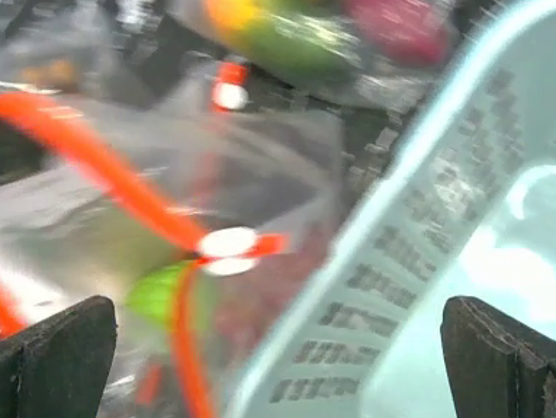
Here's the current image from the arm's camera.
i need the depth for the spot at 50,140 Close to 18.2 cm.
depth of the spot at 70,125 That's 18.1 cm.
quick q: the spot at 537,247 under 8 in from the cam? No.
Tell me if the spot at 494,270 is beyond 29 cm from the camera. Yes.
